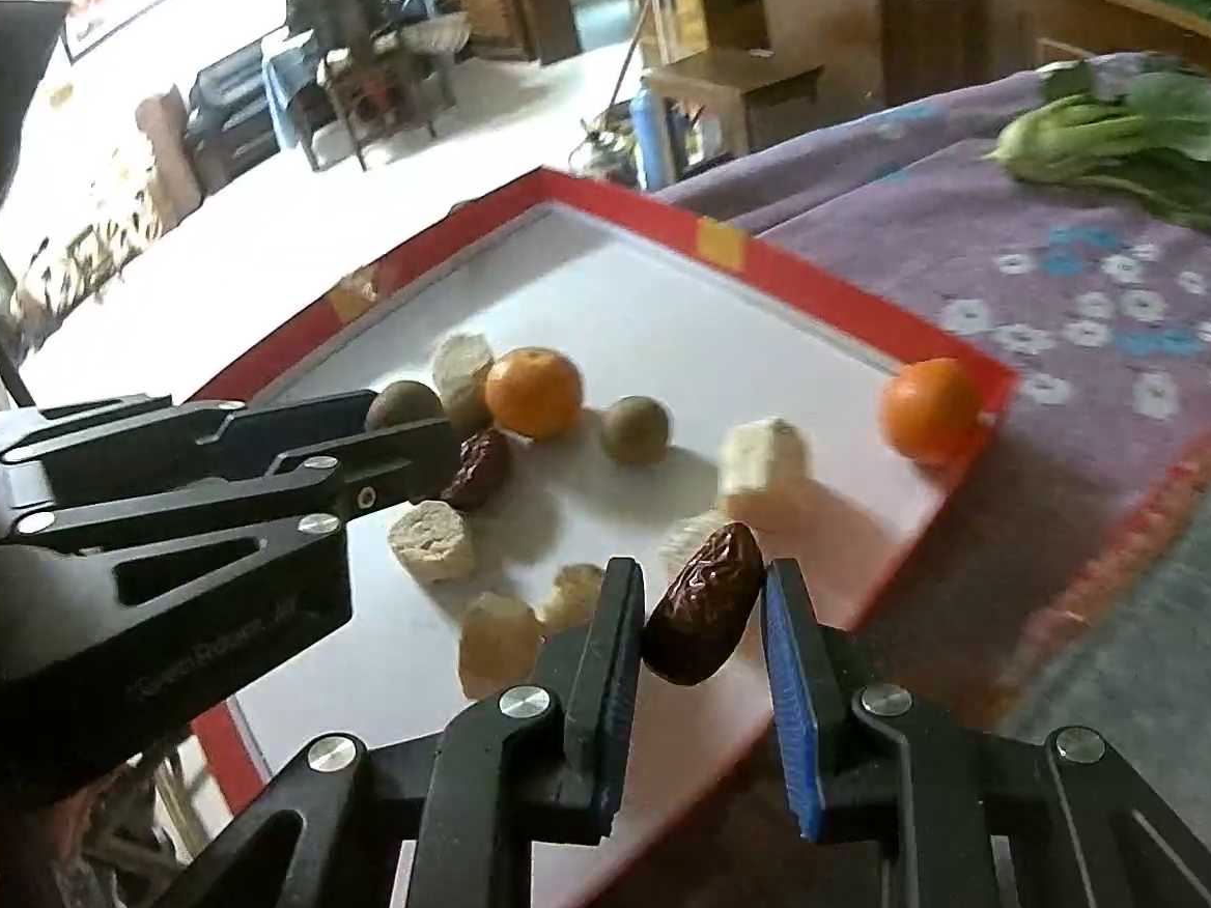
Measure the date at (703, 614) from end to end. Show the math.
Actual span ≈ 3.3 cm
Opposite edges: (663, 679), (754, 535)
Span in pixels = √((754 - 663)² + (679 - 535)²) = 170 px
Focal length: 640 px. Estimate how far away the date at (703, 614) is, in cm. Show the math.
Distance = focal length · actual span / span in pixels = 640 · 3.3 / 170 = 12.4 cm
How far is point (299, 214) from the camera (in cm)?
243.4
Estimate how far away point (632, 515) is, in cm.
19.5
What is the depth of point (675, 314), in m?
0.260
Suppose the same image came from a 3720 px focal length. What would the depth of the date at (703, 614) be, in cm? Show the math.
Distance = focal length · actual span / span in pixels = 3720 · 3.3 / 170 = 72.2 cm
